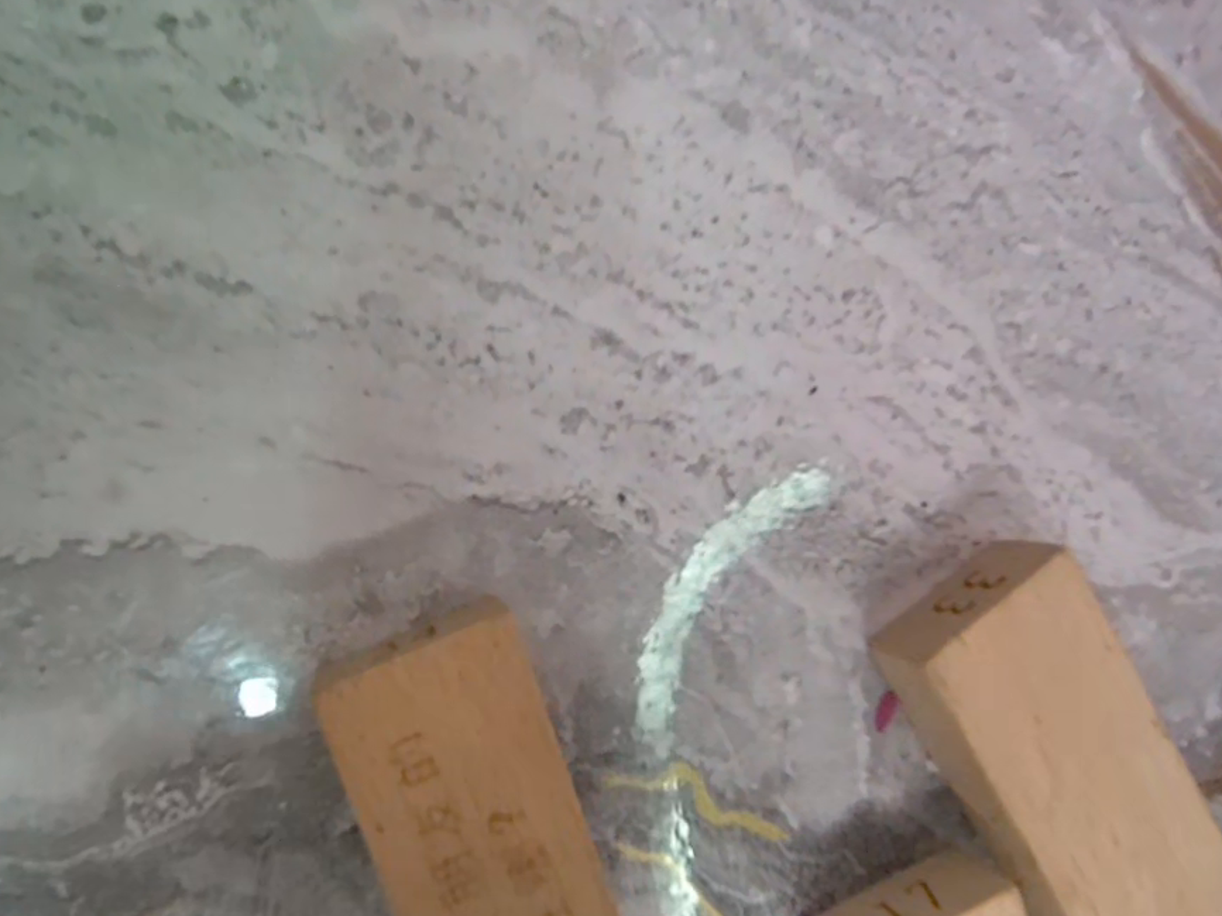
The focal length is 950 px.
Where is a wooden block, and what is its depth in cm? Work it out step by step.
Pixel: (1003, 659)
Endpoints: (1015, 878), (1190, 777)
Apparent size = √((1190 - 1015)² + (878 - 777)²) = 202 px
Actual size ≈ 2.6 cm
Distance = focal length · actual size / apparent size = 950 · 2.6 / 202 = 12.2 cm
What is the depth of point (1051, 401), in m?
0.135
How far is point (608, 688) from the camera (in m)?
0.127
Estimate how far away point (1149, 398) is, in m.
0.138
